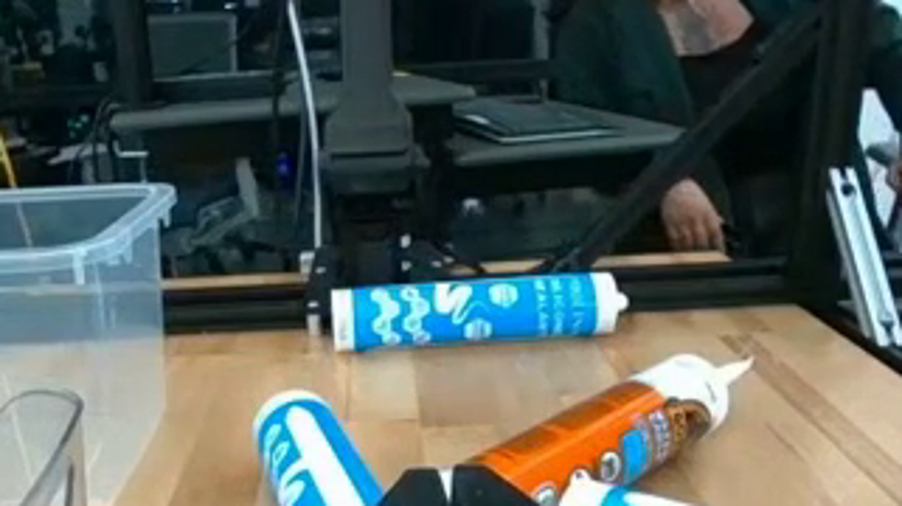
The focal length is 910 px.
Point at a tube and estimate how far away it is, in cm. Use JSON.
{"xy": [625, 434], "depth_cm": 47.3}
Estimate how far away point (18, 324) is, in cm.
46.7
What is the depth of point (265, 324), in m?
0.802
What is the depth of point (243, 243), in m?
1.081
